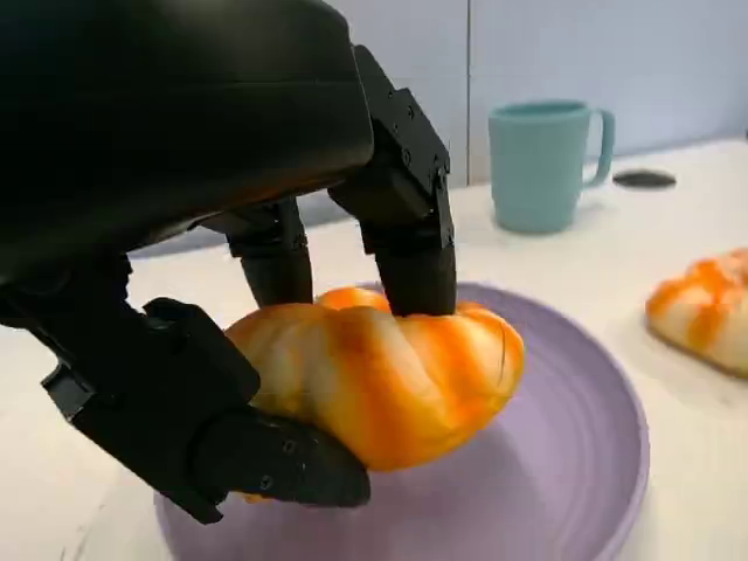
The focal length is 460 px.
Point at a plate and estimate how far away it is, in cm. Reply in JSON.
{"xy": [546, 485], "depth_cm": 17.7}
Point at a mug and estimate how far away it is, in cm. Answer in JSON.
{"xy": [539, 139], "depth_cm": 33.1}
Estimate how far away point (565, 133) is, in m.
0.33
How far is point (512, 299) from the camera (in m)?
0.25
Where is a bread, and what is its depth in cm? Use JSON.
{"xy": [697, 310], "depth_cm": 22.8}
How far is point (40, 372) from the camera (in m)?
0.29
